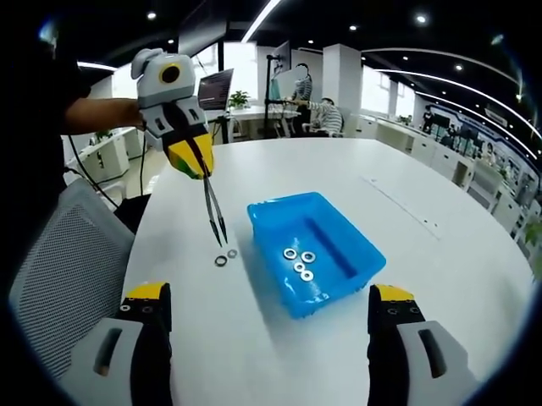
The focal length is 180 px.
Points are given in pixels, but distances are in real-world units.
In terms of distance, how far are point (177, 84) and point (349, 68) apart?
4704 millimetres

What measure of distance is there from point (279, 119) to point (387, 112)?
173.86 inches

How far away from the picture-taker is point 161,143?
157mm

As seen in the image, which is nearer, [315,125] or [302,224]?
[302,224]

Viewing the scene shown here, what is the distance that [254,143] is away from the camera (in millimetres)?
735

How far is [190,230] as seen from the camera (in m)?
0.28

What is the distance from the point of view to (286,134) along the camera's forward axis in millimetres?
2311

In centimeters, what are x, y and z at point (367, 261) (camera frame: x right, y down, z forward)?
(11.8, 6.8, 19.2)

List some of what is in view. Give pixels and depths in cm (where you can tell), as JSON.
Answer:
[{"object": "binned washers", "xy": [299, 265], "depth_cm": 22.7}, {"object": "tweezers", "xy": [209, 198]}, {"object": "blue container", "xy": [279, 209], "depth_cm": 27.8}]

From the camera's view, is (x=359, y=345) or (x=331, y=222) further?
(x=331, y=222)

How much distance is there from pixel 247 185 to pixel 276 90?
173.8cm

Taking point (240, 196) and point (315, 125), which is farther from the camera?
point (315, 125)

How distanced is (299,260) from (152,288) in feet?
0.62

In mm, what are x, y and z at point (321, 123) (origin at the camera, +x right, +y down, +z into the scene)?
(638, -1095, 2091)

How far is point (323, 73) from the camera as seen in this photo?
3.48m

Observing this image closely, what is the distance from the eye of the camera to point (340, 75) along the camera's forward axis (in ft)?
10.10

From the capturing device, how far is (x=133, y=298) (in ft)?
0.23

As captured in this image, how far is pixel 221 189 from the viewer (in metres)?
0.40
